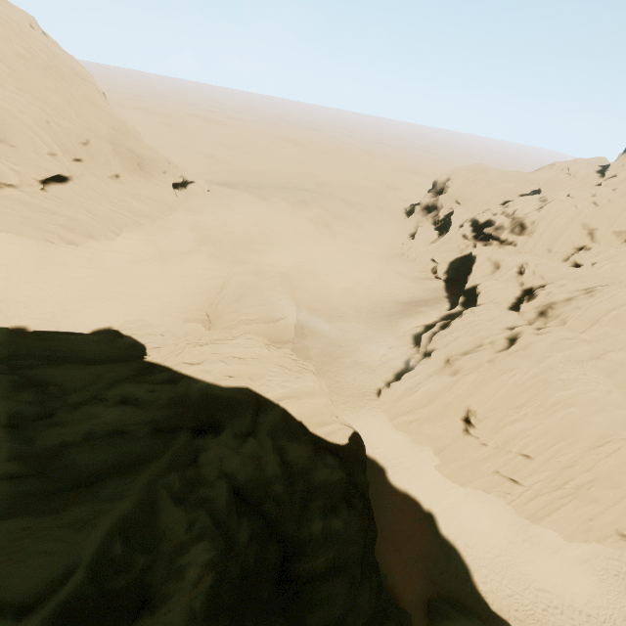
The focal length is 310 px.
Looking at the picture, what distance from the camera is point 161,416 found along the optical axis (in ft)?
44.1

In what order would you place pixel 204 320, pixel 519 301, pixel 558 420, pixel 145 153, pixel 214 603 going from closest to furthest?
pixel 214 603 → pixel 558 420 → pixel 204 320 → pixel 519 301 → pixel 145 153

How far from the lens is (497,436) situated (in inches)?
939

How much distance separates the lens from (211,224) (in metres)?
41.7

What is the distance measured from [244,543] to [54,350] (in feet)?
48.1

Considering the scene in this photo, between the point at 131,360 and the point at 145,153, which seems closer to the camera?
the point at 131,360

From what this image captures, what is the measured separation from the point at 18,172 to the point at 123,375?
29.2 metres

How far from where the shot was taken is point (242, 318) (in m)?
29.0

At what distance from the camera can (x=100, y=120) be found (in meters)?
37.4

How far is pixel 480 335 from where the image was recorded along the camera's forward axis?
29641mm

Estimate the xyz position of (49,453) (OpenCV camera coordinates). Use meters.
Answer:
(-9.51, 5.06, 11.29)

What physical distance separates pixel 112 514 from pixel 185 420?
4.63m

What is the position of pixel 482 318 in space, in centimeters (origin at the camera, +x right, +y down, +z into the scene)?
(1726, 55, 3183)

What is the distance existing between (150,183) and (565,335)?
48572 millimetres

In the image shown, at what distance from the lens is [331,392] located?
96.6ft

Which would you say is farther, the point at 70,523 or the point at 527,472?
the point at 527,472

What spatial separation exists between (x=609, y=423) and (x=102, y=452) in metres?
30.7

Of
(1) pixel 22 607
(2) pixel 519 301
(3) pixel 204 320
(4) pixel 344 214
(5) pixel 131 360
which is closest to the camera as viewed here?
(1) pixel 22 607

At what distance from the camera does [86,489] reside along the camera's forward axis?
9.95m

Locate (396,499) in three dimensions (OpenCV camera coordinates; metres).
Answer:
(6.40, 14.26, 23.95)

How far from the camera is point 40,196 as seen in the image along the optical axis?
3178 cm

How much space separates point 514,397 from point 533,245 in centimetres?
2915

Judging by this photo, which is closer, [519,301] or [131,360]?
[131,360]
